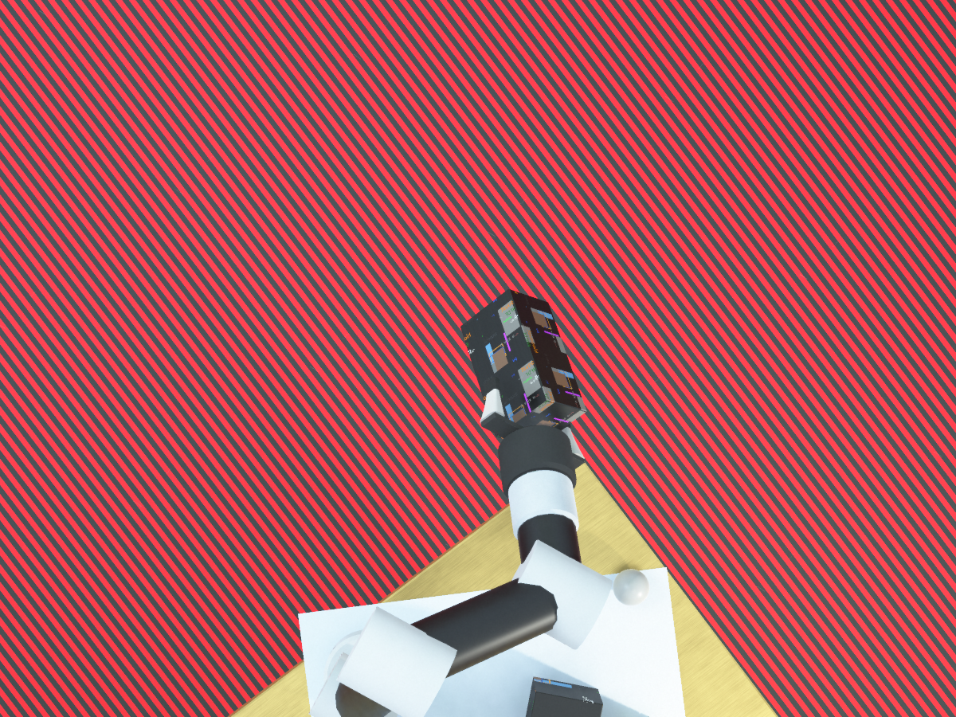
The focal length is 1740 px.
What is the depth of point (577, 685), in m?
1.90
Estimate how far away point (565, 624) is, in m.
1.54
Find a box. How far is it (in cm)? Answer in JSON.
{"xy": [524, 361], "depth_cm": 170.1}
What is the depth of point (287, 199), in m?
2.65
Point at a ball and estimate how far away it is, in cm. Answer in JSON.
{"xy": [631, 587], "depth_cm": 186.3}
